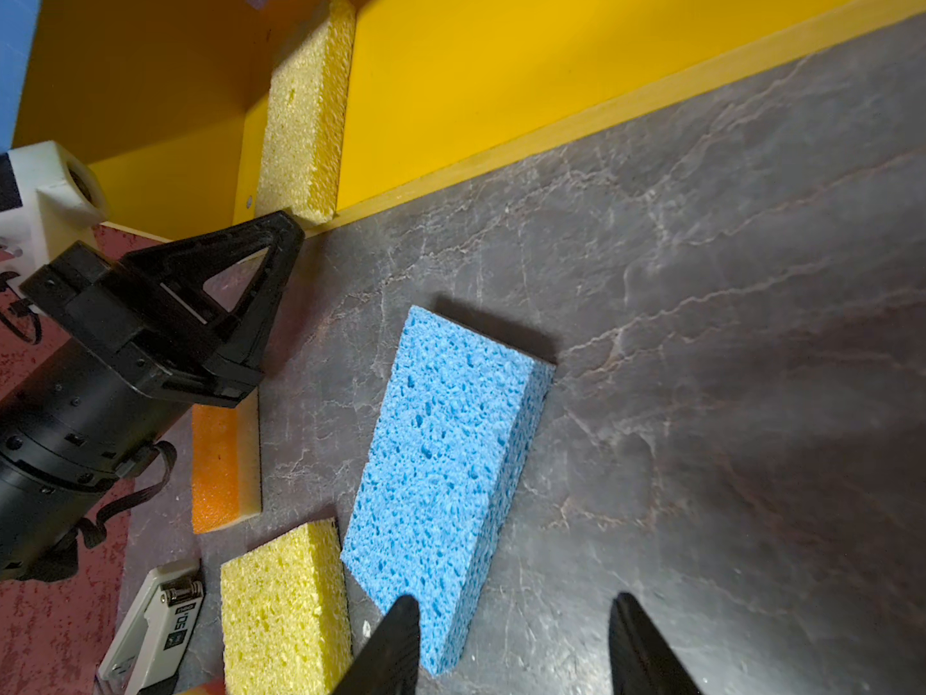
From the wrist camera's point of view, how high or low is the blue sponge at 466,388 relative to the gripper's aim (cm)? up by 0.9 centimetres
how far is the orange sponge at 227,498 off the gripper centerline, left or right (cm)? left by 18.7 centimetres
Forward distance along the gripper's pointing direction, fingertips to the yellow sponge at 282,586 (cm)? 10.0 centimetres
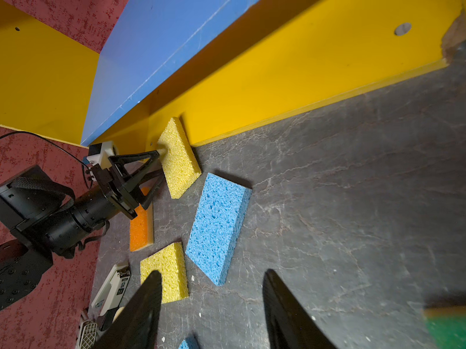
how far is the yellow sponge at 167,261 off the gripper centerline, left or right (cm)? left by 7.0 centimetres
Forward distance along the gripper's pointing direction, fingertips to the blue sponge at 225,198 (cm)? 15.5 centimetres
